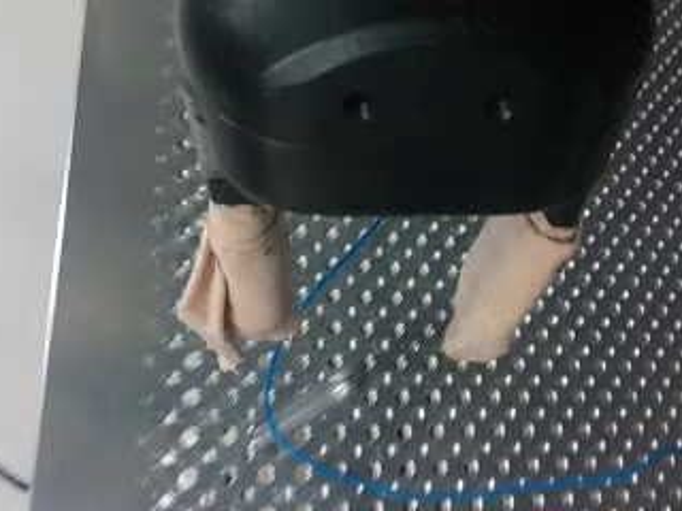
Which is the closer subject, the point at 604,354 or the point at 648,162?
the point at 604,354

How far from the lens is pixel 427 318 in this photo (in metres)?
0.402

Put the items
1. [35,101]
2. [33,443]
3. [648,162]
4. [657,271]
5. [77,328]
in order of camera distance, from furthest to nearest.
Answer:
[648,162] > [657,271] > [35,101] > [77,328] > [33,443]

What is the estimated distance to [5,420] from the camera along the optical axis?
1.050 feet

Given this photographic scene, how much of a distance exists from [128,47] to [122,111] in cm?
4.7

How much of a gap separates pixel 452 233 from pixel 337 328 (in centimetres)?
10.6

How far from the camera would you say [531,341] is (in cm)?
41.8

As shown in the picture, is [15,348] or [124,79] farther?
[124,79]

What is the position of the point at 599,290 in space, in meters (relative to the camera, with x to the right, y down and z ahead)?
(0.179, 0.024, 0.449)

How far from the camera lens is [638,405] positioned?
0.422 m

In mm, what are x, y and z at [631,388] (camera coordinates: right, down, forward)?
(192, 88, 425)

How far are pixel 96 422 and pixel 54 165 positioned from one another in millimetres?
151

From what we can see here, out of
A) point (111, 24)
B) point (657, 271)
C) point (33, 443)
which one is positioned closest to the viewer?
point (33, 443)

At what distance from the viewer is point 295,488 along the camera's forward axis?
34.2 centimetres

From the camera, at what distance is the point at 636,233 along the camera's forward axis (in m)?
0.476

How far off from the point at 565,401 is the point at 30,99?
14.74 inches

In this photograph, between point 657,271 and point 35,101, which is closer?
point 35,101

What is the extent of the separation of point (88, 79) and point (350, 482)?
0.932 ft

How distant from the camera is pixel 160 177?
38.8cm

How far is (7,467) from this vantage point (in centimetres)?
31.3

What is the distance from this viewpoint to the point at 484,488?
37.2cm

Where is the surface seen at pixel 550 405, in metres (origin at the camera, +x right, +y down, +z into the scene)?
(0.132, 0.094, 0.404)

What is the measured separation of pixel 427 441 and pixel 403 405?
24mm
